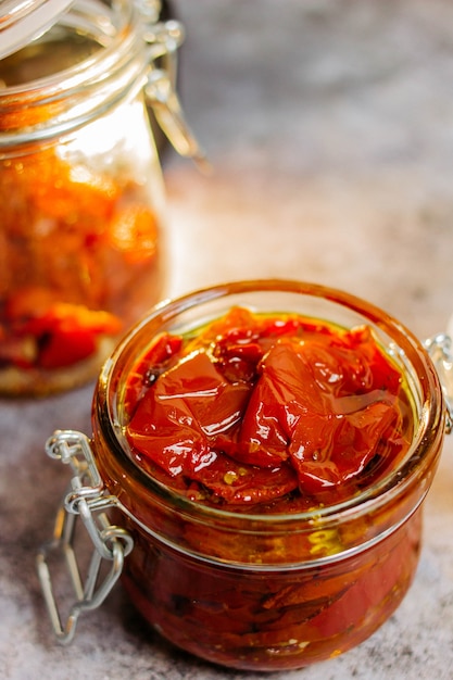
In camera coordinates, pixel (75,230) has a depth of 44.0 cm.
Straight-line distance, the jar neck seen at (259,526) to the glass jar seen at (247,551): 0.9 cm.
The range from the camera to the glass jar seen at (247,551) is 33.1 cm.
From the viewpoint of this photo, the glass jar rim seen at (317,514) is 32.6 cm away.
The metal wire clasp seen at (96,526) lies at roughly 36.4 cm from the camera.
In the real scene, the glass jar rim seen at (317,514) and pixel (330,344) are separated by 6.2 cm, point to point.
